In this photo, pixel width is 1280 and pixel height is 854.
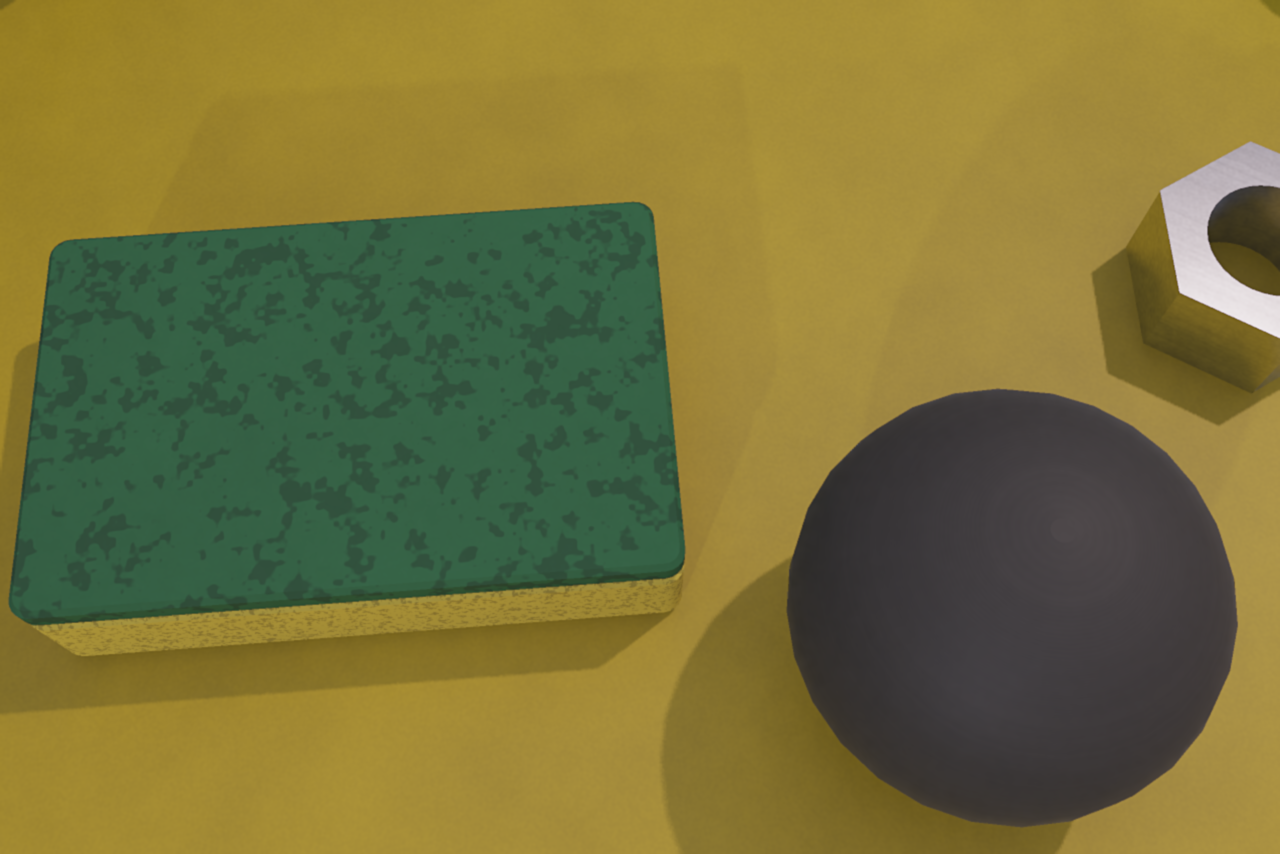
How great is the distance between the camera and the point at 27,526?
0.728ft

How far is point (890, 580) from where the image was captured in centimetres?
18.5

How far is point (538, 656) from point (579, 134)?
0.11 m

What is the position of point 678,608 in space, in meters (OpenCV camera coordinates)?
(0.007, 0.033, 0.244)

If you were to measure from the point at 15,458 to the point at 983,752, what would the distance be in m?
0.18

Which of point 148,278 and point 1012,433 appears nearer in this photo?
point 1012,433

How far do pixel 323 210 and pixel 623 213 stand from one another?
0.07 metres

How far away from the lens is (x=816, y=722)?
23.5 cm

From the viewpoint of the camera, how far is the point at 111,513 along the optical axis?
0.731ft

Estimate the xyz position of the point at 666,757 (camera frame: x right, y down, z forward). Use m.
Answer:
(0.005, 0.057, 0.233)

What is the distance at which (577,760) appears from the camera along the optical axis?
233 mm

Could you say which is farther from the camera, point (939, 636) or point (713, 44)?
point (713, 44)

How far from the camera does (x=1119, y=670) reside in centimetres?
17.7

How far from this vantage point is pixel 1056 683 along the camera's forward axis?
6.95 inches

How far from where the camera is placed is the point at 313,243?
244 mm

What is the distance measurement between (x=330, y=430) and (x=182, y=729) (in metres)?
0.06

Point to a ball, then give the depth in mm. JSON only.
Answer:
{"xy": [1012, 607], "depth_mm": 177}
